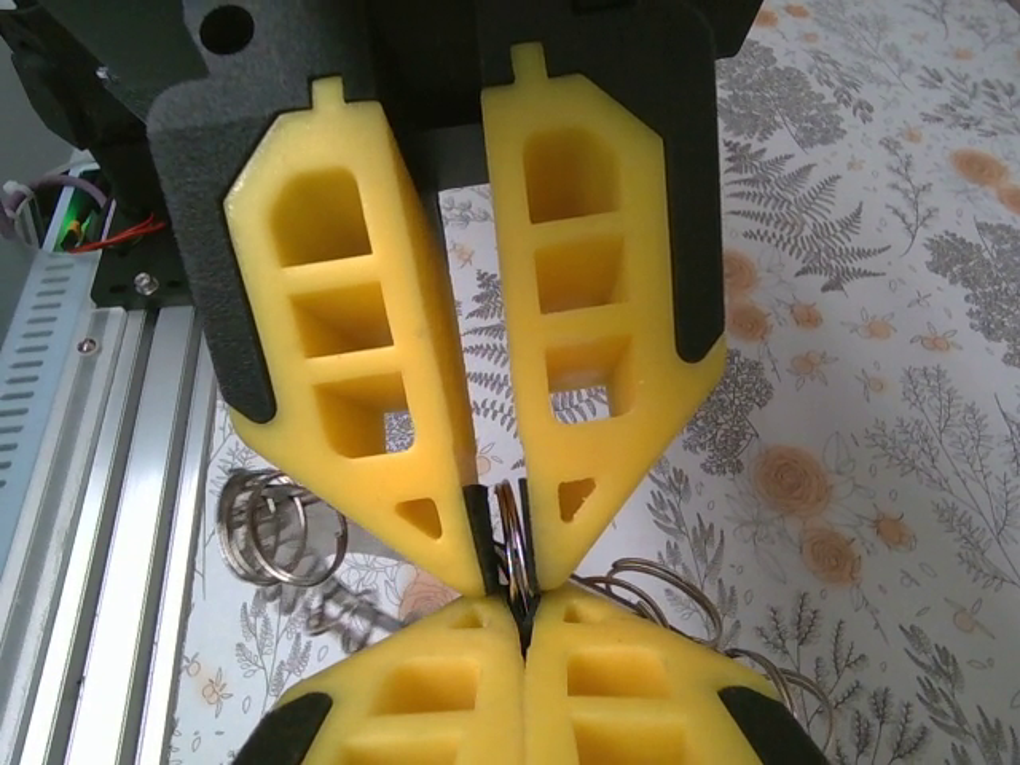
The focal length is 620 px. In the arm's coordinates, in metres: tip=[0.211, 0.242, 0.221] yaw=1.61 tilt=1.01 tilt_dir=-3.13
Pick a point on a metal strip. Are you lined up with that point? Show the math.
Metal strip: pixel (107, 721)
Spot straight below the gripper: (499, 724)
Gap right in the image: about -0.171 m
Gap up in the image: about 0.003 m
Image right, in the arm's axes = (cos(yaw), sin(yaw)) = (cos(1.61), sin(1.61)) = (-0.039, 0.999)
Image up, in the arm's axes = (-sin(yaw), cos(yaw)) = (-0.999, -0.039)
Move = gap right * image right + gap up * image up = -0.171 * (-0.039, 0.999) + 0.003 * (-0.999, -0.039) = (0.004, -0.171) m
Goal = tip + move = (0.211, 0.242) + (0.004, -0.171) = (0.215, 0.071) m
Distance to move = sqrt(0.004^2 + (-0.171)^2) = 0.171 m
Lined up (within 0.02 m)? 0.171 >= 0.02, so no
